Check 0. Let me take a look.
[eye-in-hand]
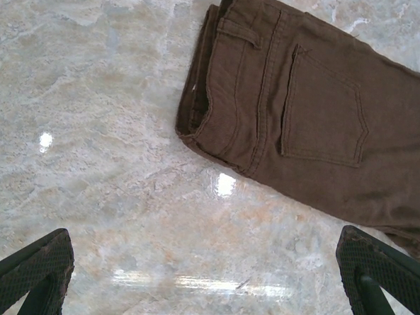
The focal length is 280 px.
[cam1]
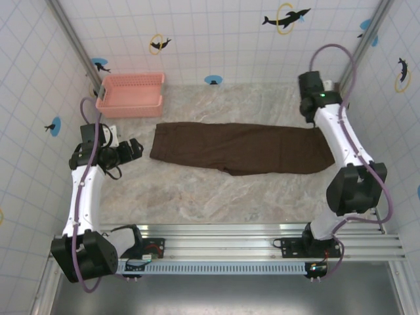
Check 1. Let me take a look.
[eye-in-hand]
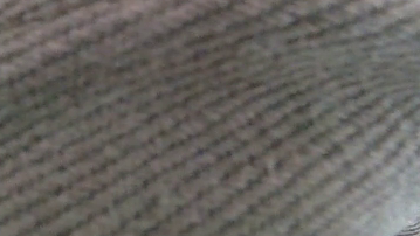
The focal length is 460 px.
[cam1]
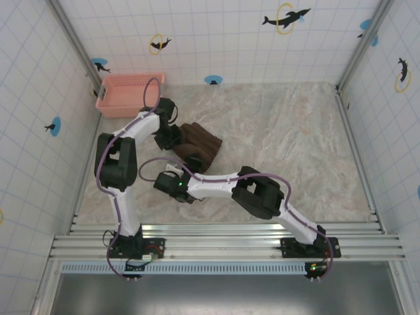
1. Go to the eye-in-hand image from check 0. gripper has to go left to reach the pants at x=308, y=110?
No
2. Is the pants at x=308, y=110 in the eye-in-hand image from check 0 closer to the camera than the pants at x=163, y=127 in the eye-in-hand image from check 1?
No
